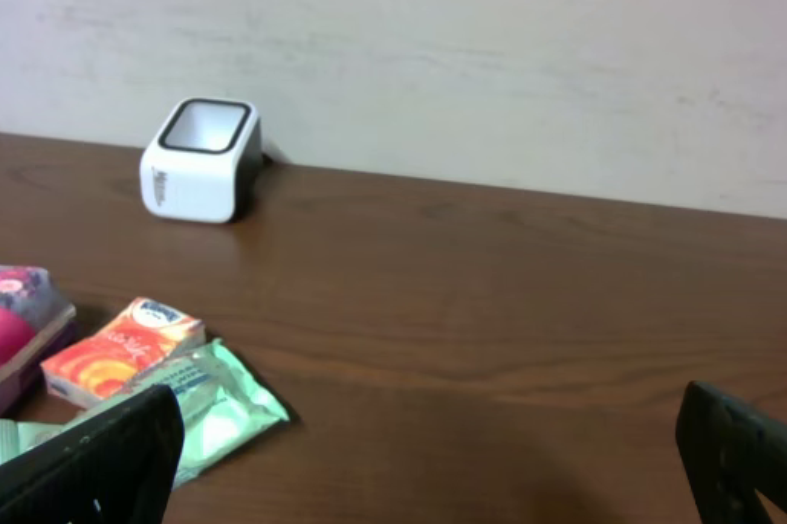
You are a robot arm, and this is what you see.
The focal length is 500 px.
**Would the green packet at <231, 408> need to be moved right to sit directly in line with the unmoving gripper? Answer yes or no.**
yes

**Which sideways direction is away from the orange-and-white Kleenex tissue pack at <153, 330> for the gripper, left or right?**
right

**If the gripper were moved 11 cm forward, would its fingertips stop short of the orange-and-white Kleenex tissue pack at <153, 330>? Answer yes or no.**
yes

